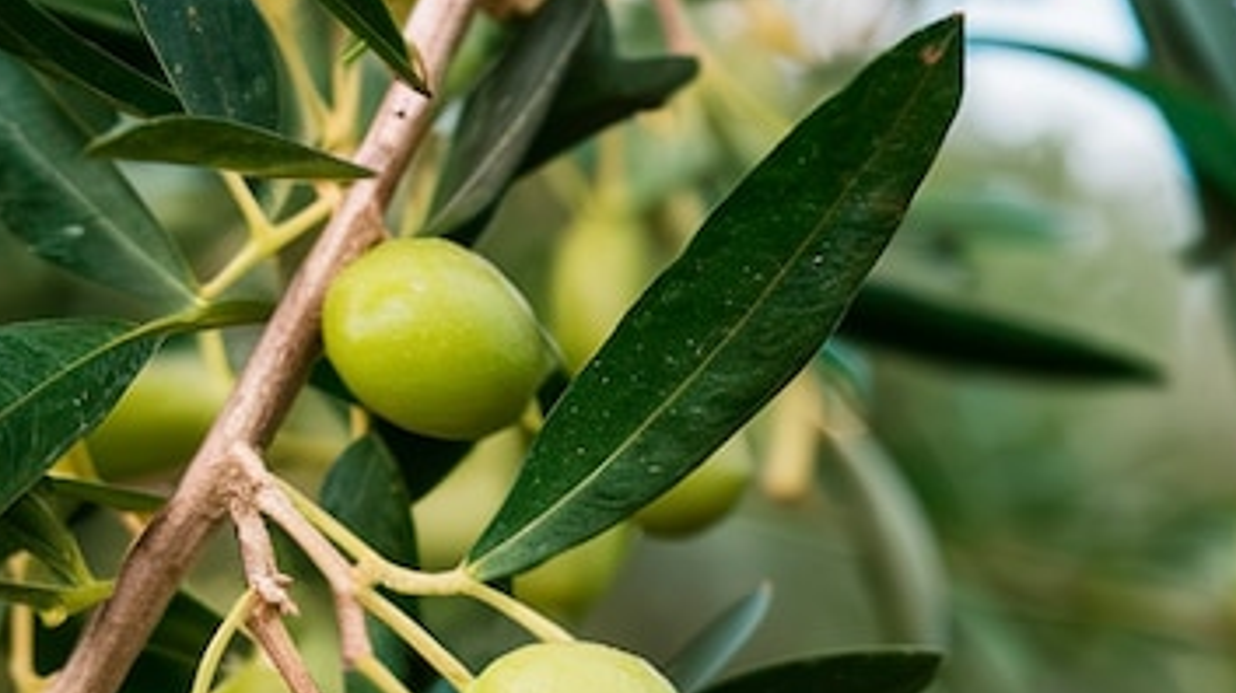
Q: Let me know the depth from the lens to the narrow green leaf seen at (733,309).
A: 332 millimeters
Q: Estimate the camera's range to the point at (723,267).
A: 330 millimeters
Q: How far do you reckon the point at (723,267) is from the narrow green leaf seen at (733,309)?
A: 4 millimeters
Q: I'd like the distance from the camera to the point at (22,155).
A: 366 millimeters
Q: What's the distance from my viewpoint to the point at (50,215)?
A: 364 millimeters
